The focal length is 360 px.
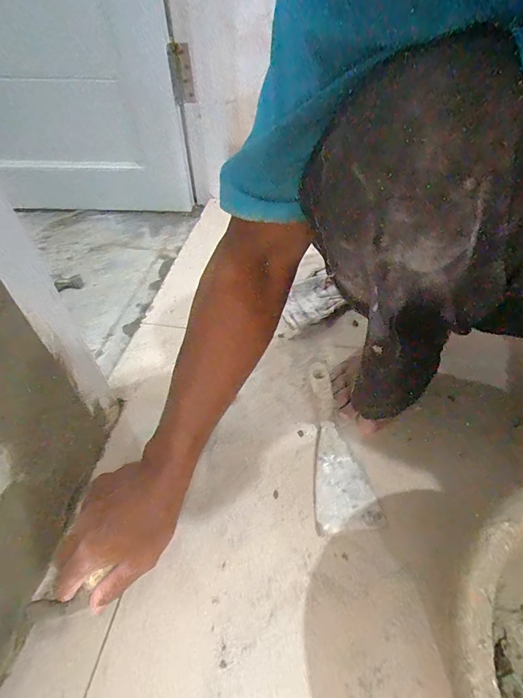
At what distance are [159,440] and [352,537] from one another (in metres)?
0.220

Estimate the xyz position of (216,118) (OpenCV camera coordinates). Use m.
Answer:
(-0.099, -0.506, 0.797)

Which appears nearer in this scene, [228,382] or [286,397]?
[228,382]

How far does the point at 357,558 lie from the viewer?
36.1cm

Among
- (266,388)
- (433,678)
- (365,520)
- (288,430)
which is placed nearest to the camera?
(433,678)

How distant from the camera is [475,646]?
19.1 cm

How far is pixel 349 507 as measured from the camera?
0.390 metres

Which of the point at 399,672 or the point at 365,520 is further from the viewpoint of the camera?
the point at 365,520

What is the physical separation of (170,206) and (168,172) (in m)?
0.179

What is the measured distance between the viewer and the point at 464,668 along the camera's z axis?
0.186 m

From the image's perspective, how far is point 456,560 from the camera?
35.7 centimetres

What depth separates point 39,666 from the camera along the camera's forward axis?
1.020 feet

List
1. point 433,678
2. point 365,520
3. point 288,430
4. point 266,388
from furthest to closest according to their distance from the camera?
point 266,388 > point 288,430 > point 365,520 > point 433,678

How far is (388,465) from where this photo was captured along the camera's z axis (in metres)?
0.420

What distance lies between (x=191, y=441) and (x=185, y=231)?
2.039ft

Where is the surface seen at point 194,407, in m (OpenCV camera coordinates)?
(-0.063, 0.055, 0.344)

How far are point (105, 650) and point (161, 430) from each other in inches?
7.55

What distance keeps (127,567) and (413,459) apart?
0.322 metres

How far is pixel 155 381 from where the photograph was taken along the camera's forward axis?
0.513 m

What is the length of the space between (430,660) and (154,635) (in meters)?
0.238

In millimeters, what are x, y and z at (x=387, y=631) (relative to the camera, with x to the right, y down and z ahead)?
(111, 250, 321)

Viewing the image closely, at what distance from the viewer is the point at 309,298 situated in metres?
0.571

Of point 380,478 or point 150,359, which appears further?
point 150,359
